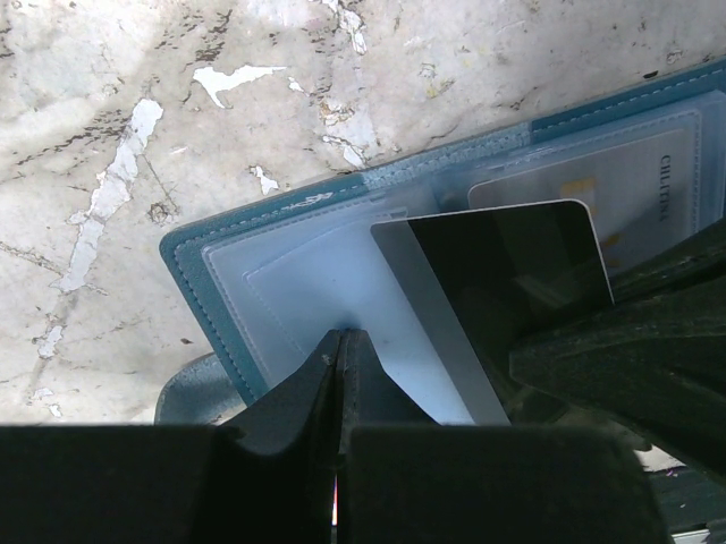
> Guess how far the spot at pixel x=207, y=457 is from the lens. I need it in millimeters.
About 32 mm.
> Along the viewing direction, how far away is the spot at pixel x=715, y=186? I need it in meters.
About 0.128 m from the camera.
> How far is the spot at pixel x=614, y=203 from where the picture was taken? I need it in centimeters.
Roughly 12.6 cm.
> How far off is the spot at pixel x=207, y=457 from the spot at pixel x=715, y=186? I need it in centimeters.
~14.5 cm
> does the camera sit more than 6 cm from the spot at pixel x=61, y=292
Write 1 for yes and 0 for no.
1
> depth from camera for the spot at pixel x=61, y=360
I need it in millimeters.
That's 155 mm.
